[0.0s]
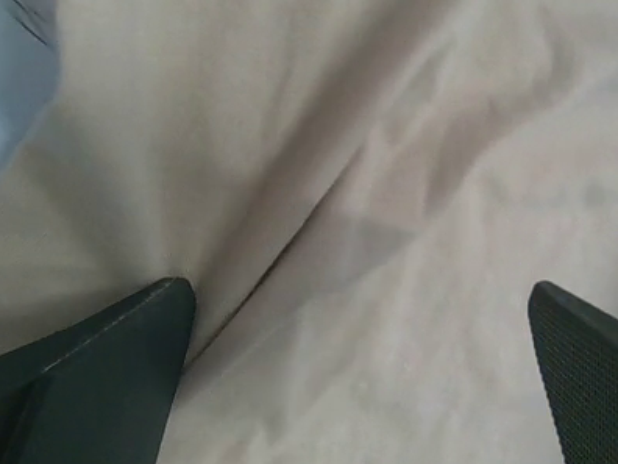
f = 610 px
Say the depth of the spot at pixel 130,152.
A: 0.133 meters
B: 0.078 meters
A

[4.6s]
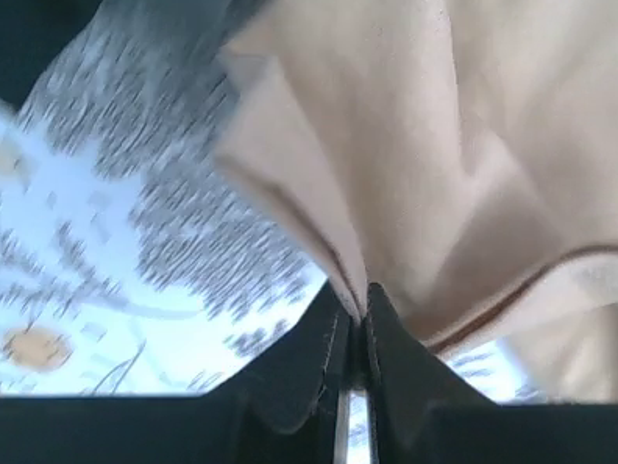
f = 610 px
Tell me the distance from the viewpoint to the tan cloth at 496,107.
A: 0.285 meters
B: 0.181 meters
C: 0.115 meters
B

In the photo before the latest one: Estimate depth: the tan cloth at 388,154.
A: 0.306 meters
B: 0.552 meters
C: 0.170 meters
C

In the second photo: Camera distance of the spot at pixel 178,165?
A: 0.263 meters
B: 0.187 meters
B

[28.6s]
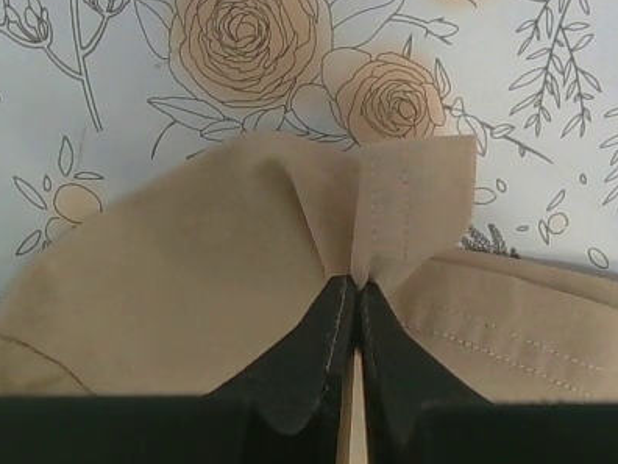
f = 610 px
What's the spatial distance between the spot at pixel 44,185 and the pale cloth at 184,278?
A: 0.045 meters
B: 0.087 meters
A

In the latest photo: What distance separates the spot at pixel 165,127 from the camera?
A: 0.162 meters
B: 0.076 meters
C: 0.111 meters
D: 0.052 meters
A

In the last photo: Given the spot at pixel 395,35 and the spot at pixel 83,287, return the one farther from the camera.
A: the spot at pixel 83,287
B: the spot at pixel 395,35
A

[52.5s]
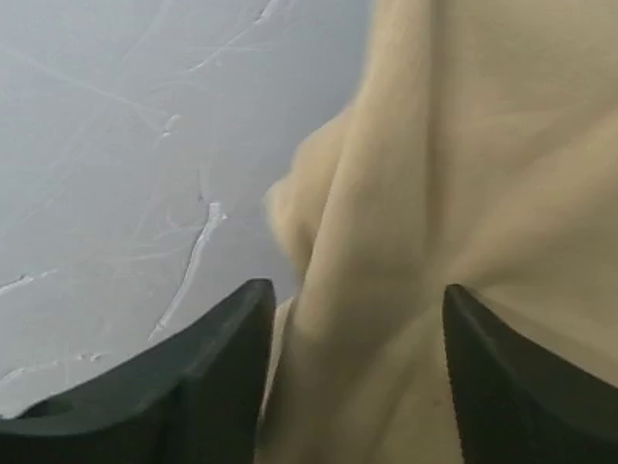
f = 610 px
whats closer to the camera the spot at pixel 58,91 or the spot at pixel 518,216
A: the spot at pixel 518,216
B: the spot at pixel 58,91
A

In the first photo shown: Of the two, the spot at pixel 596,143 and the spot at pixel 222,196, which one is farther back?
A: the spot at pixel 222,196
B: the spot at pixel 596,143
B

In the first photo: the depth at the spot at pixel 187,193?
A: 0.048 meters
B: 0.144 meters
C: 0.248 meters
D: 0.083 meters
B

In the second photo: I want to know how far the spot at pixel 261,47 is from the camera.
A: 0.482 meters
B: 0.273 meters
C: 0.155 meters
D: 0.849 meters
C

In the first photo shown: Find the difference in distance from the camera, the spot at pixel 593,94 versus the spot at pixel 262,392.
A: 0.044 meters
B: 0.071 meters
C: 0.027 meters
C

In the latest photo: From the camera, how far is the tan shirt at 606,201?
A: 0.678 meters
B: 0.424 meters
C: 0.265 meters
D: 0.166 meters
D

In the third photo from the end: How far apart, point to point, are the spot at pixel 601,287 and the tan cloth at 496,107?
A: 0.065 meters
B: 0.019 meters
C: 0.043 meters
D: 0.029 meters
A

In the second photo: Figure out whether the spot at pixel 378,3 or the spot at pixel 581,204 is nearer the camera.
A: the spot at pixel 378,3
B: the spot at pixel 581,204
A

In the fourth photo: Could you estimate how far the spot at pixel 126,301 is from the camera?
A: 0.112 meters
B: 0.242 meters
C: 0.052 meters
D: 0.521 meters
B

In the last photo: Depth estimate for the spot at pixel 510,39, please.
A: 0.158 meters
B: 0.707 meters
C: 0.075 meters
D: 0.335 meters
A

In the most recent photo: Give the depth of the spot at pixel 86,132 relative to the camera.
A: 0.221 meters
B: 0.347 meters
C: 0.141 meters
A

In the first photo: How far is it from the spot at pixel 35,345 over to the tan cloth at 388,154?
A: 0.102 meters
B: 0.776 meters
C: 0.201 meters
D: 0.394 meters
A

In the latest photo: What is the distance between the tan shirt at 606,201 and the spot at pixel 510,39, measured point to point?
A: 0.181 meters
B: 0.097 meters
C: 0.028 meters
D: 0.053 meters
D

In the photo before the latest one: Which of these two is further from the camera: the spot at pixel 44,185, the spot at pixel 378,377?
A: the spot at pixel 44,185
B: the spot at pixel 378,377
A

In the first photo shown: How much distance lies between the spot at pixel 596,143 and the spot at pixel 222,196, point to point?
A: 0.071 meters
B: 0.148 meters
B

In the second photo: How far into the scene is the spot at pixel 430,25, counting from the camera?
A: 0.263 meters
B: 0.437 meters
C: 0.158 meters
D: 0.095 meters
C

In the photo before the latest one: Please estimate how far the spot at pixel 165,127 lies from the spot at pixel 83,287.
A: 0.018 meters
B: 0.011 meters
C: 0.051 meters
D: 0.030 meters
C

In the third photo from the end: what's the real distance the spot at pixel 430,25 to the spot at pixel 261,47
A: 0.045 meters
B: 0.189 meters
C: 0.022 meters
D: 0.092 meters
A

